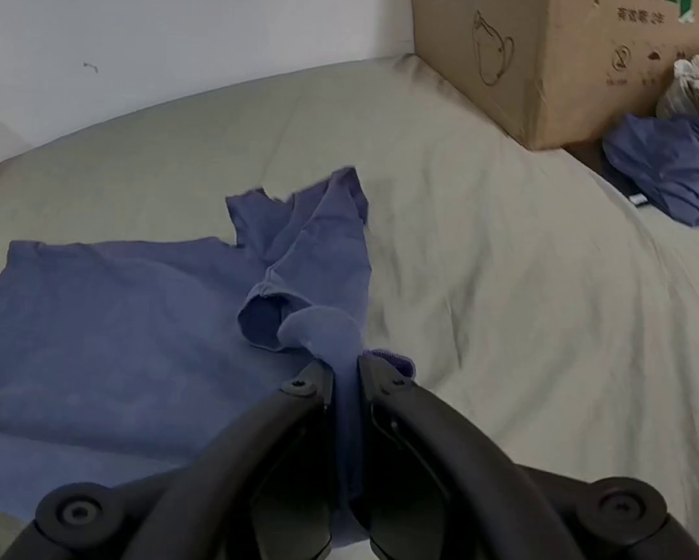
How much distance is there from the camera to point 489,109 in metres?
0.559

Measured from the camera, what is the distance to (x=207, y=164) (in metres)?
0.546

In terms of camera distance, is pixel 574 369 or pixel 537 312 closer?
pixel 574 369

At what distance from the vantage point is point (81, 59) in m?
0.722

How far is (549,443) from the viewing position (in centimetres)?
22.6

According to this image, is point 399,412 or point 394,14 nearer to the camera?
point 399,412

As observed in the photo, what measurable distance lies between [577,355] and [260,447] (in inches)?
11.09

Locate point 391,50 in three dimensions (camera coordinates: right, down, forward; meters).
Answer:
(0.119, -0.630, 0.876)

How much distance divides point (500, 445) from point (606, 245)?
24.3 centimetres

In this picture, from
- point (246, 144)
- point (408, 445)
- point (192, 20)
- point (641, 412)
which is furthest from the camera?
point (192, 20)

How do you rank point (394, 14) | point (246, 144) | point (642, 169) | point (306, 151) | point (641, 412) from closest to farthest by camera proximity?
point (641, 412), point (642, 169), point (306, 151), point (246, 144), point (394, 14)

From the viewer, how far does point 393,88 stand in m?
0.680

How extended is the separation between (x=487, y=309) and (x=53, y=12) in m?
1.220

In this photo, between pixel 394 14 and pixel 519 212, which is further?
pixel 394 14

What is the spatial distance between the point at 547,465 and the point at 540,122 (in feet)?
1.442

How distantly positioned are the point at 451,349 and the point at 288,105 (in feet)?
1.946

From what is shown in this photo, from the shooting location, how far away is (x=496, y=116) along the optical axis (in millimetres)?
538

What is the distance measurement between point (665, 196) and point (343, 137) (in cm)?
47.6

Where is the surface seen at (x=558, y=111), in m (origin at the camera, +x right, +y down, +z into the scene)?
(0.301, -0.226, 0.429)

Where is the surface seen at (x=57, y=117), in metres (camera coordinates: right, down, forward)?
(-0.919, -0.447, 0.824)

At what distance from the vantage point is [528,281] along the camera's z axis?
32.2 centimetres

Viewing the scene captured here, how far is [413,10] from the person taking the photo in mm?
772

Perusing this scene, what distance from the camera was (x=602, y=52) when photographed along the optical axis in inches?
14.09
